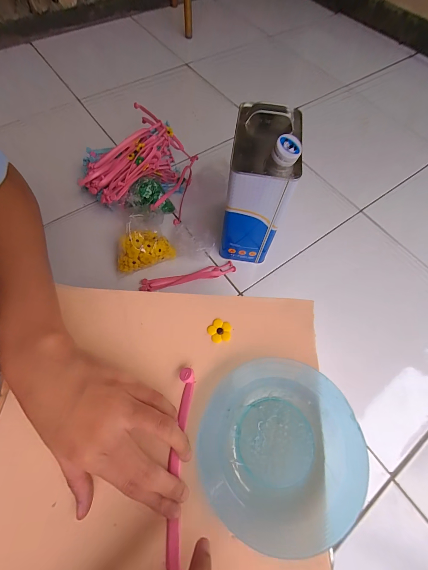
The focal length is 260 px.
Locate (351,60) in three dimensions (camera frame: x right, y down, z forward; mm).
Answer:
(523, -853, 979)

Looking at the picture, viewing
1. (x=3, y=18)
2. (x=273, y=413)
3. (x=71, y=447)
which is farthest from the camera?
(x=3, y=18)

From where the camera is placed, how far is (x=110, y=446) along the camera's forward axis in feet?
0.595

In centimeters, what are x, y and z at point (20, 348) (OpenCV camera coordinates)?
(-14.4, 4.7, 19.2)

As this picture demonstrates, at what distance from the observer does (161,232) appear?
551 millimetres

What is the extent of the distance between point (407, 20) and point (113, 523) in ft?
5.068

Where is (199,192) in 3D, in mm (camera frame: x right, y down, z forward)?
(-36, -230, 642)

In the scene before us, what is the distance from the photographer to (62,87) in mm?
800

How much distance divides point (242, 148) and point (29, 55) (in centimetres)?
92.9

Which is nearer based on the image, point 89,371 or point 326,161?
point 89,371

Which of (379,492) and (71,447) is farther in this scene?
(379,492)

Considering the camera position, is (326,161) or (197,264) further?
(326,161)

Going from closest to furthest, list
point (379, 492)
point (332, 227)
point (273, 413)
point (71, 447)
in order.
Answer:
point (71, 447)
point (273, 413)
point (379, 492)
point (332, 227)

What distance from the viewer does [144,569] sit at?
0.611 ft

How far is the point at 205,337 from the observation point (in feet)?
0.853

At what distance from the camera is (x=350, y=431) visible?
0.213 meters

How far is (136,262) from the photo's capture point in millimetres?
527

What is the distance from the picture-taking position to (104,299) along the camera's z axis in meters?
0.269

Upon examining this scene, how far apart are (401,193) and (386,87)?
1.425 ft

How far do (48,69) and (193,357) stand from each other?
3.443 feet

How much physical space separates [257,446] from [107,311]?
0.618 ft

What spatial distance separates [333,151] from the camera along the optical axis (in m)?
0.910

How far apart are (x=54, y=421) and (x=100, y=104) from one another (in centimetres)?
113.9
